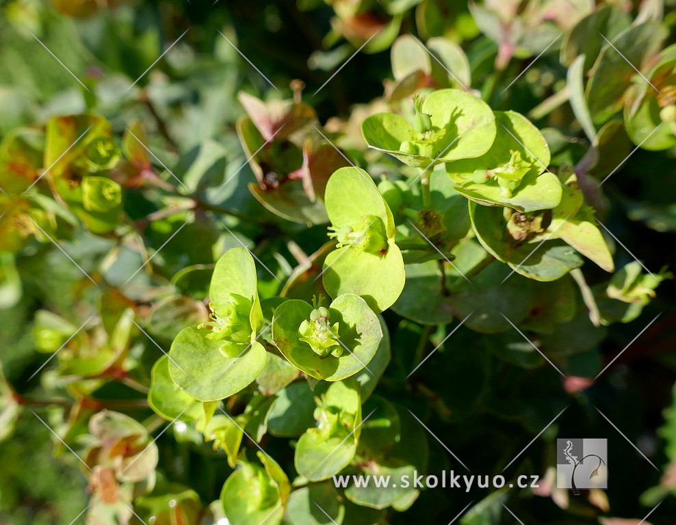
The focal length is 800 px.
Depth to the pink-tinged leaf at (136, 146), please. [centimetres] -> 17.7 cm
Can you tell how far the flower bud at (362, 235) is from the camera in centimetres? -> 13.3 cm
